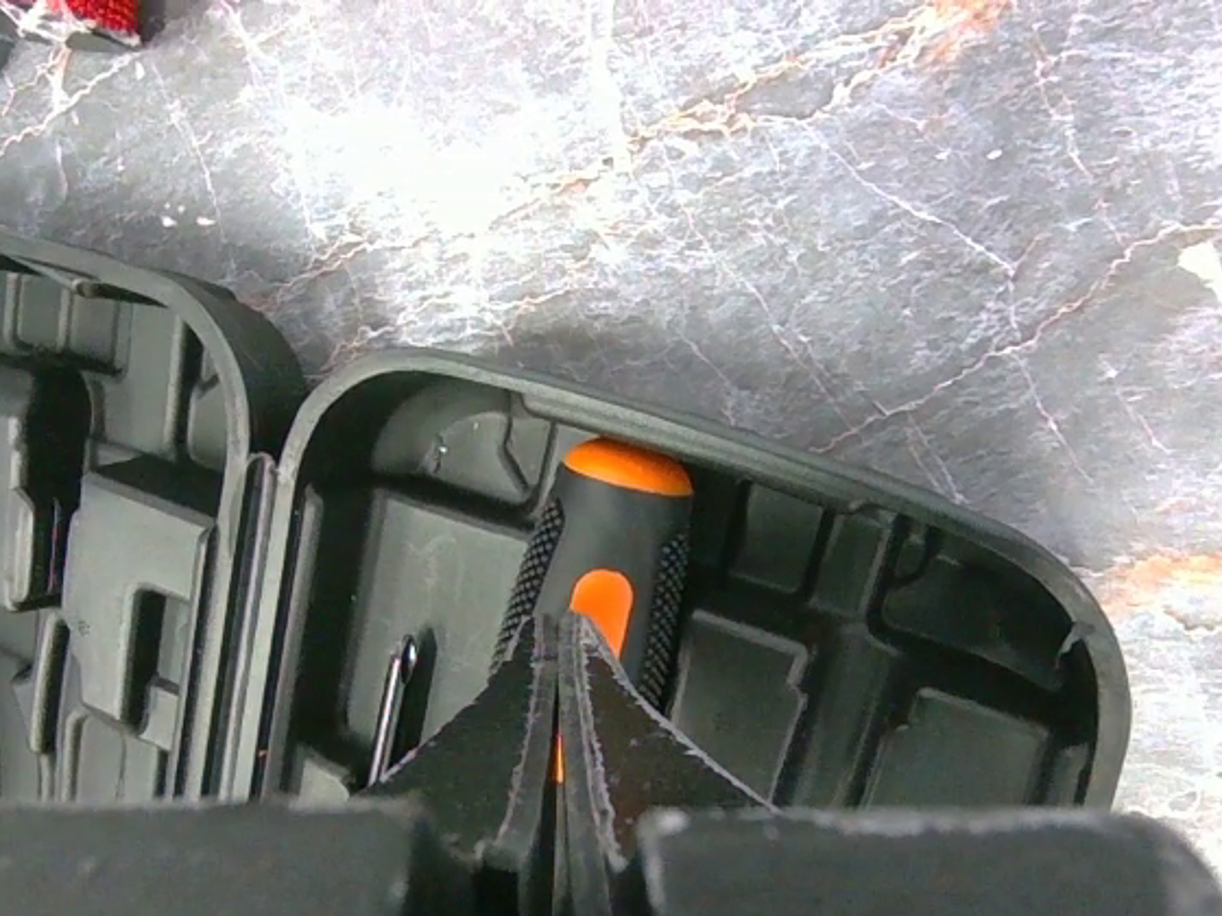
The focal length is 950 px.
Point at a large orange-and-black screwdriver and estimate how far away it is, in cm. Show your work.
Pixel: (603, 572)
Opposite edges: (528, 542), (681, 586)
Apparent span = √((681 − 528)² + (586 − 542)²) = 159 px
Real span ≈ 2.6 cm
Distance = focal length × real span / apparent span = 950 × 2.6 / 159 = 15.5 cm
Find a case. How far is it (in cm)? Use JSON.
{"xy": [108, 546], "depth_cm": 19.6}
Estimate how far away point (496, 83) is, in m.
0.179
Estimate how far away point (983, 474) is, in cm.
15.9
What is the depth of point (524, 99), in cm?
17.7
